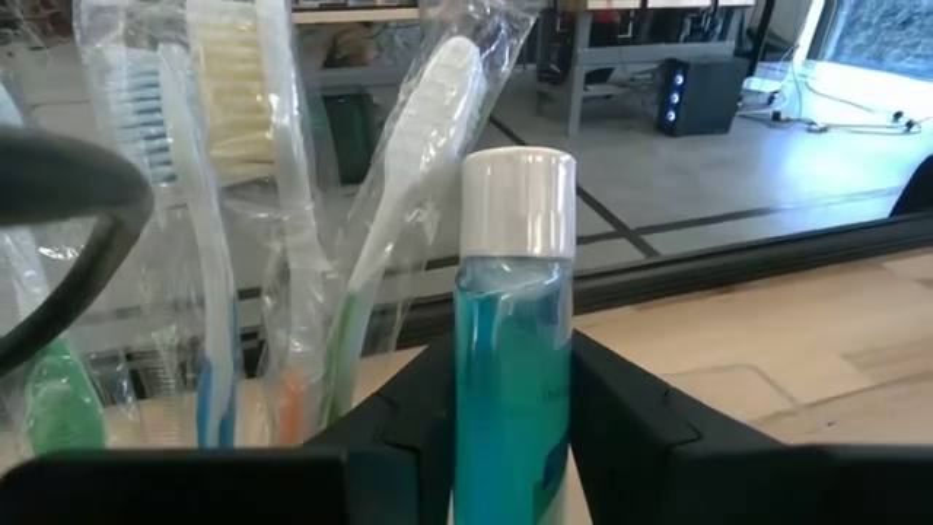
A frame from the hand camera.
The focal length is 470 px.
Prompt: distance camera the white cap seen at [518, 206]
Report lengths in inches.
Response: Roughly 3.2 in from the viewpoint.

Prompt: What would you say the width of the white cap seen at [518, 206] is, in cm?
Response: Just about 2.0 cm.

